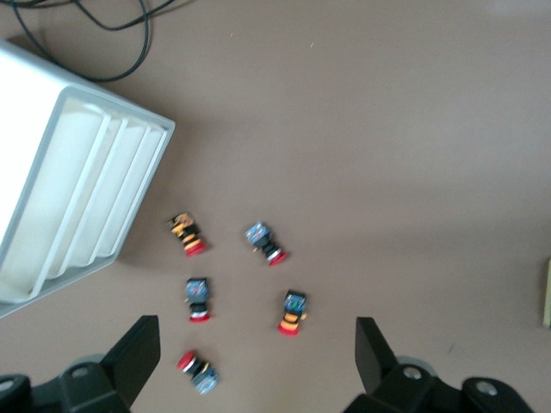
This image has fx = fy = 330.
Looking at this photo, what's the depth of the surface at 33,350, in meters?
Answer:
About 0.660 m
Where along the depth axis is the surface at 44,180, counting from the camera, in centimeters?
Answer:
About 35.9 cm
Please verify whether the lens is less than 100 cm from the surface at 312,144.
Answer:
Yes
